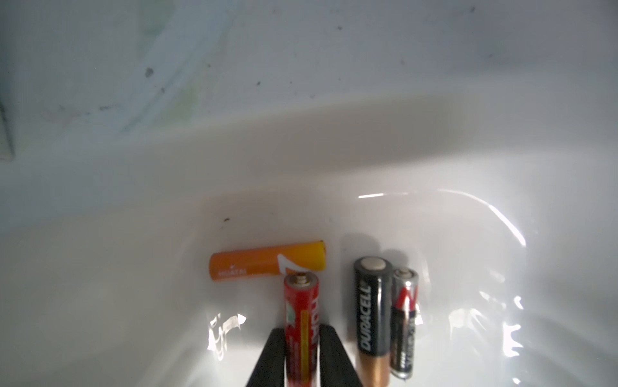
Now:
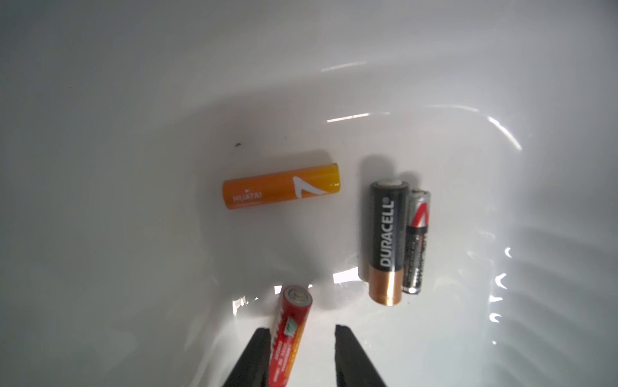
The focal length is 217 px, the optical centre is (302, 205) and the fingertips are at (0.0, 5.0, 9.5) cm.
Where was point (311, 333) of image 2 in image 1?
out of view
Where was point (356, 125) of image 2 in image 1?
[346, 206]
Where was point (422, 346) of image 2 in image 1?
out of view
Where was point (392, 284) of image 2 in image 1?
[378, 368]
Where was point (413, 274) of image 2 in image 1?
[400, 359]
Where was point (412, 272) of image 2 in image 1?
[399, 356]
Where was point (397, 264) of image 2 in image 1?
[379, 350]
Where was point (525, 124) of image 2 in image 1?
[529, 218]
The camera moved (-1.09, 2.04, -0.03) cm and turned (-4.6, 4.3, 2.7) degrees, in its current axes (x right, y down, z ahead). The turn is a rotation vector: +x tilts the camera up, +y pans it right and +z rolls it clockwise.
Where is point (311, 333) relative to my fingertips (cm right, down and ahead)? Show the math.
Match in image 1: out of view, so can't triangulate
Depth by eye ≈ 10.7 cm
Right of the camera ≈ 0.4 cm
Down from the camera ≈ 5.9 cm
Offset = (right, down, depth) - fingertips = (0.4, 5.9, 10.7) - (0.0, 5.0, 9.5) = (0.4, 0.9, 1.2) cm
If I closed now, would that point be between the fingertips? maybe
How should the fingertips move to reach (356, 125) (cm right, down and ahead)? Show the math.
Match in image 1: (346, 206)
Lens distortion: small
With the camera's turn undone = (346, 206) rotated by (4.6, -4.3, -2.7) degrees = (329, 187)
Parallax in y = 187 - 125 = 62 px
Pixels from centre = 187 - 205 = -18 px
Depth = (focal length * move down - pixels from centre * move ahead) / parallax = (217 * 2.04 - (-18) * (-0.03)) / 62 = (442.68 - 0.54) / 62 = 442.14 / 62 = 7.1 cm
Right of the camera = (x - centre x) * depth / focal length = (356 - 302) * 7.1 / 217 = 1.8 cm
Down from the camera = (y - centre y) * depth / focal length = (125 - 205) * 7.1 / 217 = -2.6 cm
Offset = (right, down, depth) - fingertips = (1.8, -2.6, 7.1) - (0.0, 5.0, 9.5) = (1.8, -7.6, -2.4) cm
If I closed now, would that point be between the fingertips? no
